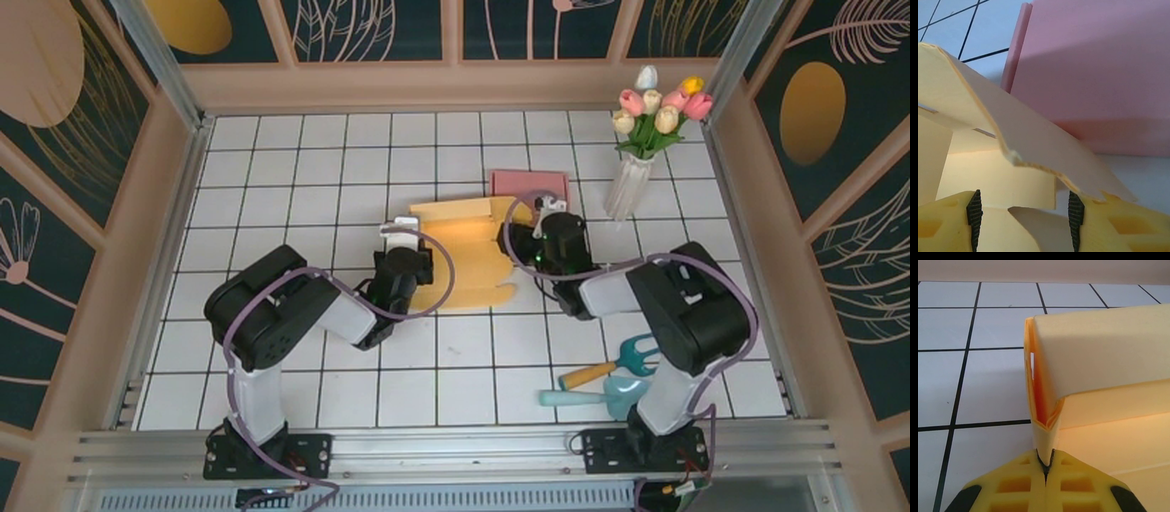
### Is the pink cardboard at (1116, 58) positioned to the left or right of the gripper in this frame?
right

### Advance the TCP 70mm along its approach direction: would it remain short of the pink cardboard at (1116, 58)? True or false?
false

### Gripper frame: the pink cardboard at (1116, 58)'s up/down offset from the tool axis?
up: 45mm

